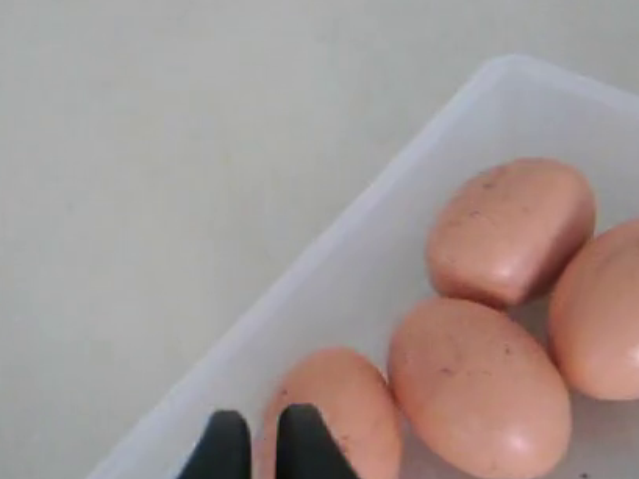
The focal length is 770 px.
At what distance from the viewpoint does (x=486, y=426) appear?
207mm

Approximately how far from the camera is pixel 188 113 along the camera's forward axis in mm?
370

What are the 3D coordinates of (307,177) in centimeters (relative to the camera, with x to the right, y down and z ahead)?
(-0.5, -2.7, 32.8)

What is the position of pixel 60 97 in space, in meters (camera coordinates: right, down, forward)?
(-0.138, -0.076, 0.404)

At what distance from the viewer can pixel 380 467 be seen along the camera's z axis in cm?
20.4

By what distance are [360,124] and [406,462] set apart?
151 mm

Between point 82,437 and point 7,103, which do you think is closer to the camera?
point 82,437

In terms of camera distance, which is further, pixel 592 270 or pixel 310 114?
pixel 310 114

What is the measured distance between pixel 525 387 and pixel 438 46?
0.625 feet

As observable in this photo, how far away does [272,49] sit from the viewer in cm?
37.9

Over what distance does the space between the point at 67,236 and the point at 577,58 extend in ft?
0.758

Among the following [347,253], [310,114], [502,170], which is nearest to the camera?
[502,170]

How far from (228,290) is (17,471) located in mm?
104

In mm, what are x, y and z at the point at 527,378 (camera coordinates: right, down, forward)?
(54, 37, 207)

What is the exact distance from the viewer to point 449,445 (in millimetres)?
213

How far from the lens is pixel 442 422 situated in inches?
8.41

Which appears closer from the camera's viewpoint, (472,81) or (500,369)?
(500,369)

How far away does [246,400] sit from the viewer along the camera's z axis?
275mm

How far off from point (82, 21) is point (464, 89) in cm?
23.3

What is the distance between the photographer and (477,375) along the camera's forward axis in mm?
213

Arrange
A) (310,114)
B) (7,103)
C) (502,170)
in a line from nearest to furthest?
(502,170), (310,114), (7,103)

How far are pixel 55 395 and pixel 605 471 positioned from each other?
0.649 feet

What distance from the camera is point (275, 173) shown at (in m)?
0.333
